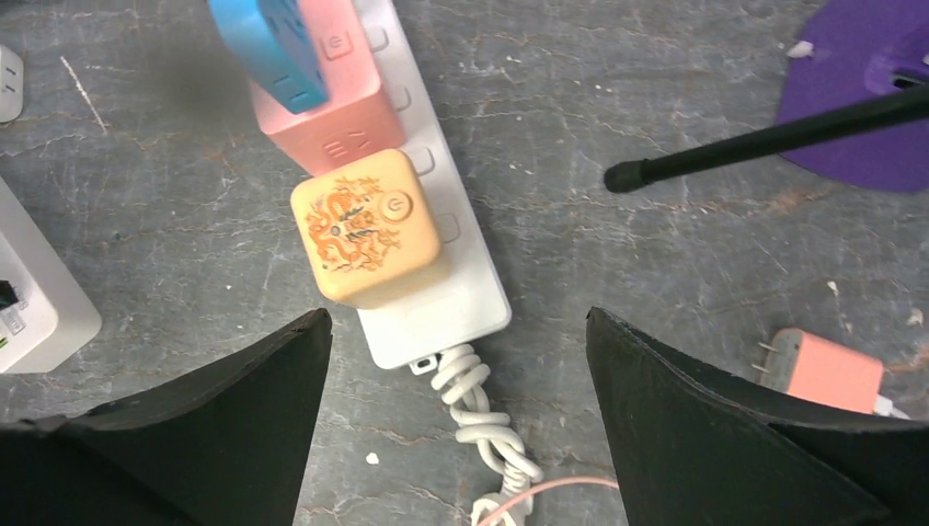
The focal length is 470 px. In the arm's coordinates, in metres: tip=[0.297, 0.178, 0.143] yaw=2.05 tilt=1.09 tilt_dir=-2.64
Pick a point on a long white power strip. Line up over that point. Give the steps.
Long white power strip: pixel (472, 299)
Going straight down, the gripper lands at: (469, 336)
Offset right in the picture ≈ 0.002 m
Offset up in the picture ≈ 0.019 m
Picture right, in the arm's axes = (cos(yaw), sin(yaw)) = (cos(2.05), sin(2.05)) = (-0.461, 0.887)
Picture up, in the arm's axes = (-sin(yaw), cos(yaw)) = (-0.887, -0.461)
Move = offset right × picture right + offset up × picture up = 0.002 × (-0.461, 0.887) + 0.019 × (-0.887, -0.461) = (-0.018, -0.007) m
Target = tip + move = (0.297, 0.178) + (-0.018, -0.007) = (0.279, 0.171) m
Distance to move = √((-0.018)² + (-0.007)²) = 0.019 m
Lined up to begin with (within 0.02 m)? 0.019 < 0.02, so yes
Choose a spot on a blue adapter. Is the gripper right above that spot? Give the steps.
Blue adapter: pixel (268, 50)
Going straight down, the gripper lands at: (469, 336)
Offset right in the picture ≈ -0.064 m
Offset up in the picture ≈ 0.091 m
Picture right, in the arm's axes = (cos(yaw), sin(yaw)) = (cos(2.05), sin(2.05)) = (-0.461, 0.887)
Picture up, in the arm's axes = (-sin(yaw), cos(yaw)) = (-0.887, -0.461)
Move = offset right × picture right + offset up × picture up = -0.064 × (-0.461, 0.887) + 0.091 × (-0.887, -0.461) = (-0.051, -0.099) m
Target = tip + move = (0.297, 0.178) + (-0.051, -0.099) = (0.246, 0.079) m
Distance to move = √((-0.051)² + (-0.099)²) = 0.111 m
Lined up (within 0.02 m)? 0.111 ≥ 0.02, so no
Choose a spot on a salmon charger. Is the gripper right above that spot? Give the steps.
Salmon charger: pixel (837, 372)
Going straight down, the gripper lands at: (469, 336)
Offset right in the picture ≈ 0.190 m
Offset up in the picture ≈ -0.020 m
Picture right, in the arm's axes = (cos(yaw), sin(yaw)) = (cos(2.05), sin(2.05)) = (-0.461, 0.887)
Picture up, in the arm's axes = (-sin(yaw), cos(yaw)) = (-0.887, -0.461)
Move = offset right × picture right + offset up × picture up = 0.190 × (-0.461, 0.887) + (-0.020) × (-0.887, -0.461) = (-0.070, 0.178) m
Target = tip + move = (0.297, 0.178) + (-0.070, 0.178) = (0.227, 0.356) m
Distance to move = √((-0.070)² + 0.178²) = 0.191 m
Lined up (within 0.02 m)? 0.191 ≥ 0.02, so no
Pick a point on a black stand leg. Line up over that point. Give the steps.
Black stand leg: pixel (767, 138)
Going straight down, the gripper lands at: (469, 336)
Offset right in the picture ≈ 0.136 m
Offset up in the picture ≈ 0.084 m
Picture right, in the arm's axes = (cos(yaw), sin(yaw)) = (cos(2.05), sin(2.05)) = (-0.461, 0.887)
Picture up, in the arm's axes = (-sin(yaw), cos(yaw)) = (-0.887, -0.461)
Move = offset right × picture right + offset up × picture up = 0.136 × (-0.461, 0.887) + 0.084 × (-0.887, -0.461) = (-0.137, 0.082) m
Target = tip + move = (0.297, 0.178) + (-0.137, 0.082) = (0.160, 0.260) m
Distance to move = √((-0.137)² + 0.082²) = 0.160 m
Lined up to begin with (within 0.02 m)? 0.160 ≥ 0.02, so no
